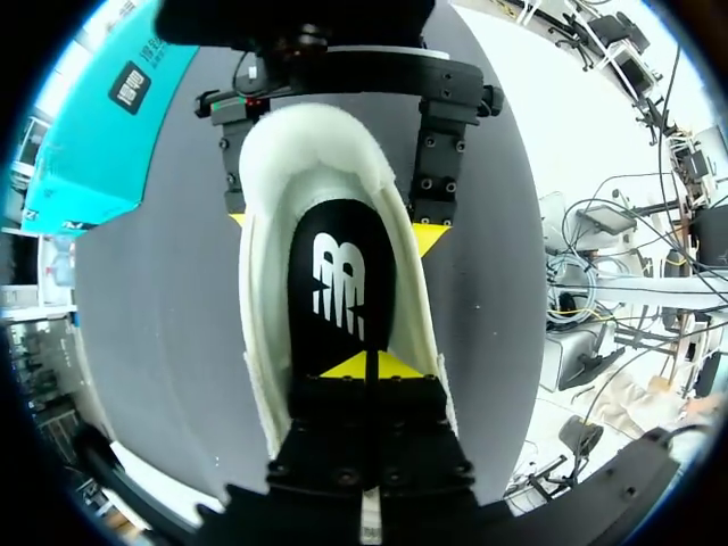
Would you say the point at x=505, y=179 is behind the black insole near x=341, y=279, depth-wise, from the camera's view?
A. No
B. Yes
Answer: B.
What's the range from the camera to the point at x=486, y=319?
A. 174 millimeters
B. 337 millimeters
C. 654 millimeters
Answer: A.
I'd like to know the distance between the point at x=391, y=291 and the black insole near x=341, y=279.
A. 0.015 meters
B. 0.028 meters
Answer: B.
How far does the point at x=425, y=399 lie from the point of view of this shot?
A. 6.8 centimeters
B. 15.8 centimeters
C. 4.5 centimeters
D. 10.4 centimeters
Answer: A.
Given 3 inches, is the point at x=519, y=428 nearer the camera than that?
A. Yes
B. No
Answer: B.
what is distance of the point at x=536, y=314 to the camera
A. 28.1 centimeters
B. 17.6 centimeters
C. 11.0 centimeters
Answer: B.
